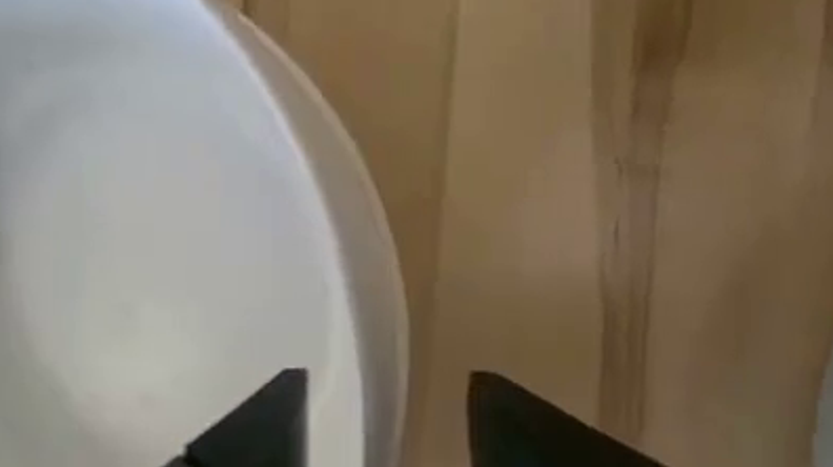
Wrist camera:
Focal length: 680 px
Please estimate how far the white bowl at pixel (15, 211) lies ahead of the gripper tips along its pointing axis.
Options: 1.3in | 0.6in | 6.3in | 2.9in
2.9in
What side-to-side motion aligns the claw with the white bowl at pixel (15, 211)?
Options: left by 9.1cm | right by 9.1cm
left by 9.1cm
